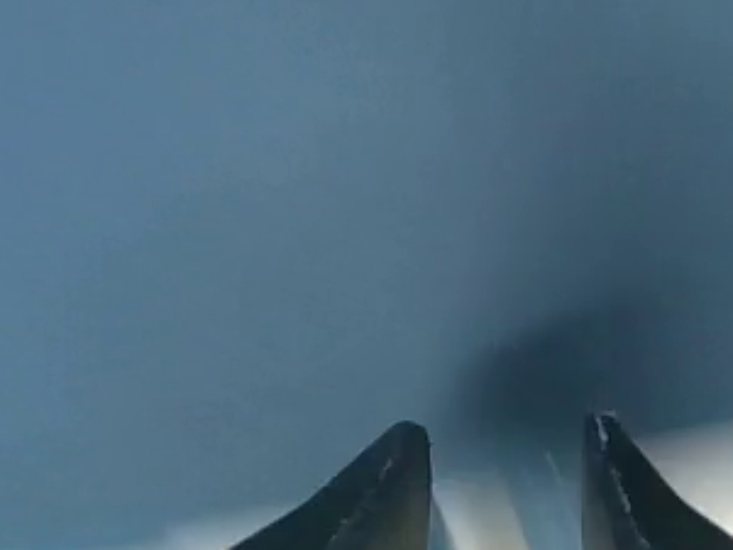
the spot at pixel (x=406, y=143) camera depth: 6 inches.
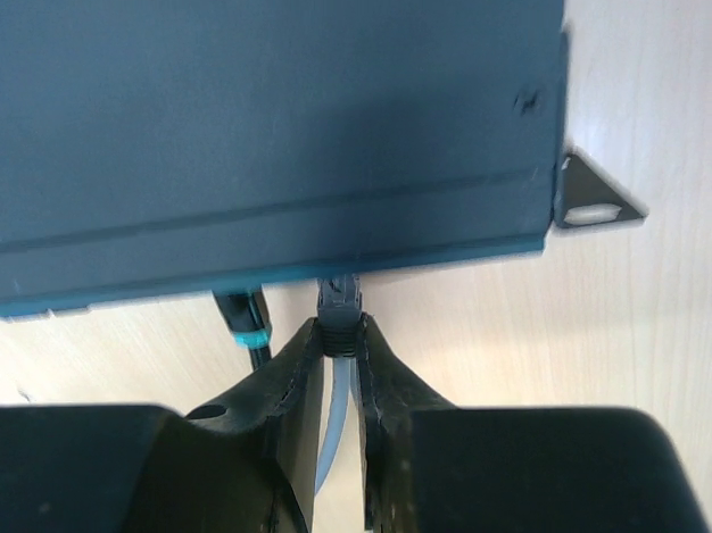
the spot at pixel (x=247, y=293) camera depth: 5 inches.
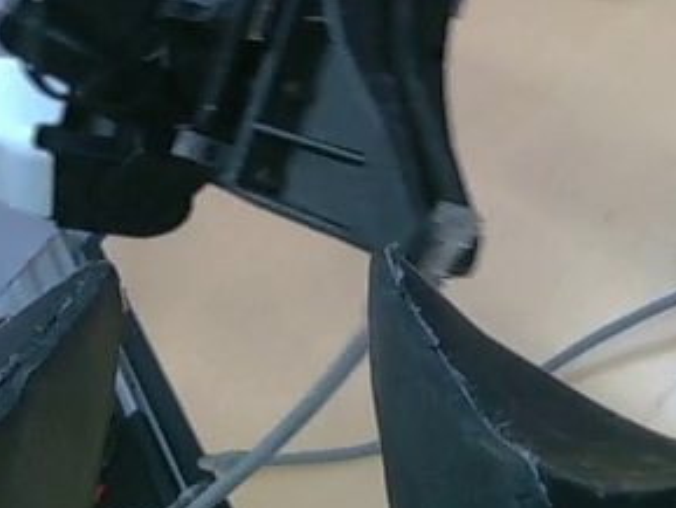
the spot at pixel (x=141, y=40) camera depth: 14 inches.
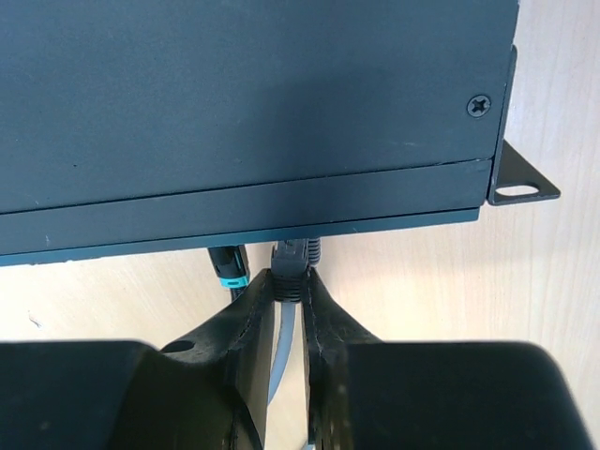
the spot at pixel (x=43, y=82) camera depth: 4 inches.
